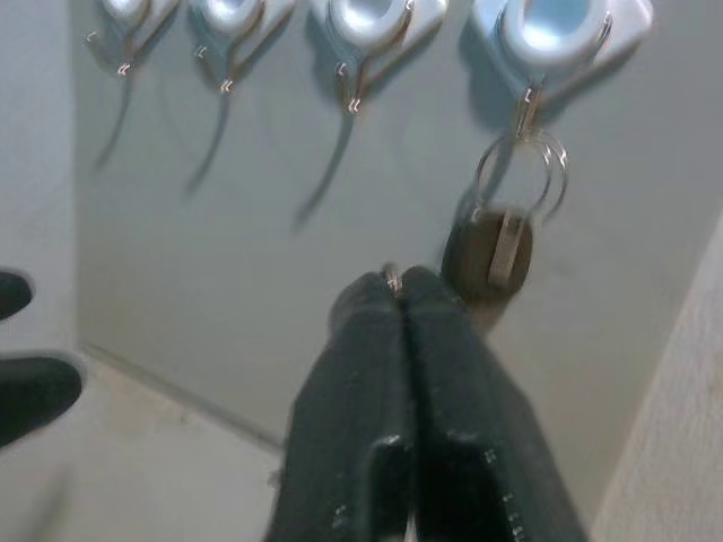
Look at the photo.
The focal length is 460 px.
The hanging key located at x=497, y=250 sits 0.140 meters from the camera.
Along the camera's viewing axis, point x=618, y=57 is 0.129 meters out.
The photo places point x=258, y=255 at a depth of 0.202 meters.
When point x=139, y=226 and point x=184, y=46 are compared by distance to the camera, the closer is point x=184, y=46.
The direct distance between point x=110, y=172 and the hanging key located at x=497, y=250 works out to 0.201 meters.
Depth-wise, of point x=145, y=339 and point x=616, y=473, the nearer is point x=616, y=473.
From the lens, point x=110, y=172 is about 0.235 meters away.
